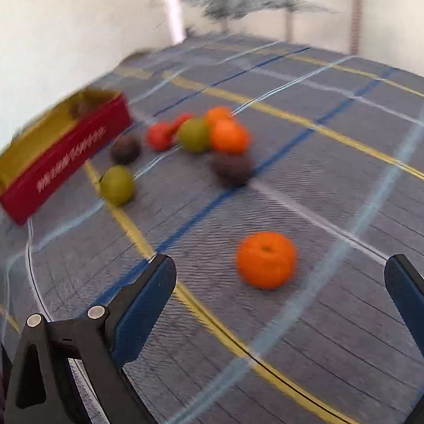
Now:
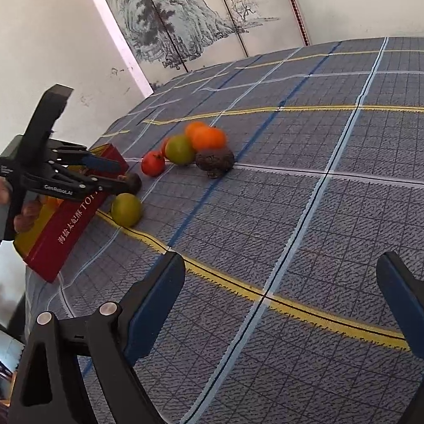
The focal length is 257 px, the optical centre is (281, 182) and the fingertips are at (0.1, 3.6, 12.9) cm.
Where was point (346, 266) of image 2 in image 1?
[339, 353]
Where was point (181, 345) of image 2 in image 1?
[151, 371]
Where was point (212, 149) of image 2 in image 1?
[231, 156]
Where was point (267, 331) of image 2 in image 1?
[245, 391]
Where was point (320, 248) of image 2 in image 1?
[319, 325]
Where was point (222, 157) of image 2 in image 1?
[241, 169]
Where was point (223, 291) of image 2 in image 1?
[207, 334]
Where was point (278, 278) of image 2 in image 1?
[269, 342]
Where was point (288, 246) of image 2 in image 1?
[287, 309]
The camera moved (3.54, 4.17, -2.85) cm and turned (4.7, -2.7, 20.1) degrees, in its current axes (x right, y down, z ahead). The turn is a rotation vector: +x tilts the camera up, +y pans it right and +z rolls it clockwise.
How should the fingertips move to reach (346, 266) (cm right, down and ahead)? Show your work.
In image 1: (339, 353)
Lens distortion: too large to triangulate
Estimated depth ≈ 14.2 cm
Right of the camera ≈ 3.8 cm
Down from the camera ≈ 5.0 cm
From the fingertips = (right, down, depth) - fingertips = (3.8, 5.0, 14.2) - (0.1, 3.6, 12.9) = (3.7, 1.4, 1.3) cm
Would closing now pinch that exact spot? maybe
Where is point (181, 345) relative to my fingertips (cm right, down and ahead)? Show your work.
In image 1: (151, 371)
Lens distortion: too large to triangulate
Estimated depth ≈ 13.2 cm
Right of the camera ≈ -6.5 cm
Down from the camera ≈ 10.6 cm
From the fingertips = (right, down, depth) - fingertips = (-6.5, 10.6, 13.2) - (0.1, 3.6, 12.9) = (-6.6, 7.0, 0.3) cm
Would closing now pinch that exact spot? no
